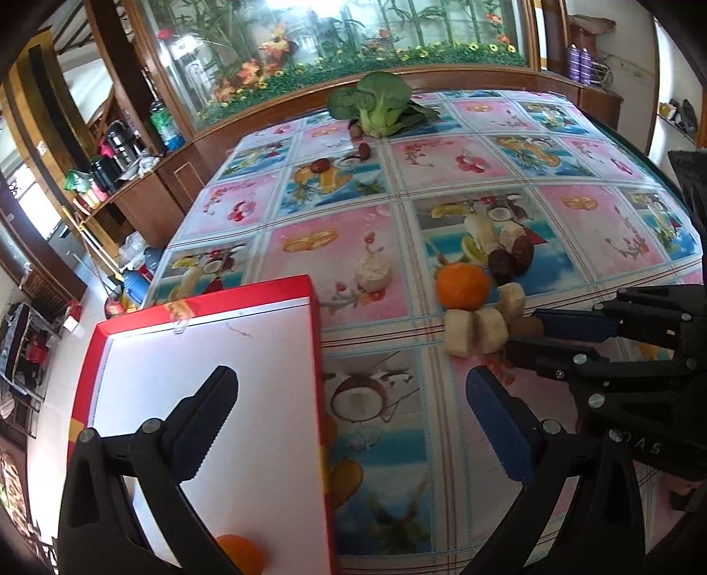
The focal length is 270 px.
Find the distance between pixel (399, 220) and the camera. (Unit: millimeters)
233 mm.
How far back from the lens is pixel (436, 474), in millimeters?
I'd say 113 mm.
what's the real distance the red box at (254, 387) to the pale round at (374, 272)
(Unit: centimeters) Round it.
11 cm or so.
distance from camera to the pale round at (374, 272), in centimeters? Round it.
Somewhere near 18 cm.
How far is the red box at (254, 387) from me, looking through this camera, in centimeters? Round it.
The red box at (254, 387) sits about 16 cm away.
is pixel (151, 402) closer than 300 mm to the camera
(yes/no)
yes
